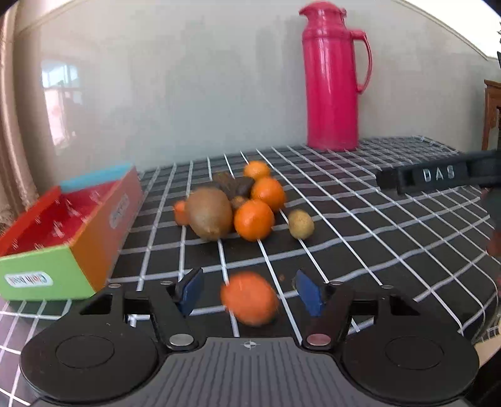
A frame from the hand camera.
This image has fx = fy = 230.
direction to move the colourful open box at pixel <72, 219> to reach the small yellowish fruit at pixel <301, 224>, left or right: right
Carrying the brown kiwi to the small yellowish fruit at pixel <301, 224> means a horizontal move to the right in the frame.
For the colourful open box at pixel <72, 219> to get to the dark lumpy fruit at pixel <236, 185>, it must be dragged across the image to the right.
